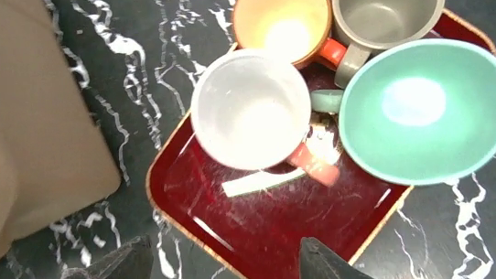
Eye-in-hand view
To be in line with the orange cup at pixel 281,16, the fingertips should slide 3.5 cm right.
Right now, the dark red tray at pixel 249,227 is 17.1 cm from the gripper tips.
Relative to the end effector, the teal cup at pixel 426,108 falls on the right.
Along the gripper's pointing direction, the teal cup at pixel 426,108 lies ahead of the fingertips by 14.6 cm.
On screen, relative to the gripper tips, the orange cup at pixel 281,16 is higher.
